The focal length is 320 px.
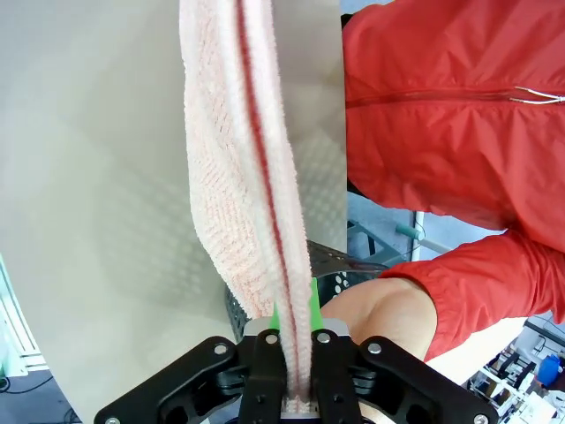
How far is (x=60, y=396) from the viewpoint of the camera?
1.27 m

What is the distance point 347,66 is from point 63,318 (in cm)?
62.9

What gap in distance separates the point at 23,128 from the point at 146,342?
0.39m

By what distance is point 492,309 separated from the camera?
0.903 feet

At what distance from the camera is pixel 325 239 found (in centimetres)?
57.3

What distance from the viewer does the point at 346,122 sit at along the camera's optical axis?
1.750ft

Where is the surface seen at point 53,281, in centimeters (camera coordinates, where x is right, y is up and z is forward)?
(-35.3, -9.7, 39.3)

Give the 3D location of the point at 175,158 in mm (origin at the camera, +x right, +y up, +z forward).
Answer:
(-155, 85, 433)

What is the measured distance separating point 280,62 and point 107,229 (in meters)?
0.36

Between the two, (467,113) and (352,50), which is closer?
(467,113)

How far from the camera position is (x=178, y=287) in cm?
48.2

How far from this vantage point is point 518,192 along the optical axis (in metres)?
0.29

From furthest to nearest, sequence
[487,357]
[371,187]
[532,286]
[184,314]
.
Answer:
[487,357]
[371,187]
[184,314]
[532,286]

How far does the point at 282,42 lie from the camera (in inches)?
17.63

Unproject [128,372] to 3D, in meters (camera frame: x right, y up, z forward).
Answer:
(-0.278, -0.277, 0.479)

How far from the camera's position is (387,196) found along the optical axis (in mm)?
554

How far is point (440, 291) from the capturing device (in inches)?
9.78

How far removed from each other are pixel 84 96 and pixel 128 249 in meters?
0.23

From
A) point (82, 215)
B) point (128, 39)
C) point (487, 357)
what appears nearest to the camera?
point (128, 39)

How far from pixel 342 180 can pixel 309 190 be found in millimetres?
66

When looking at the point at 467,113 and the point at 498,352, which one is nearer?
the point at 467,113

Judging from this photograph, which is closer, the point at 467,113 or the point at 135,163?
the point at 467,113

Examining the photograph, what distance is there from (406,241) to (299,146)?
1695 mm
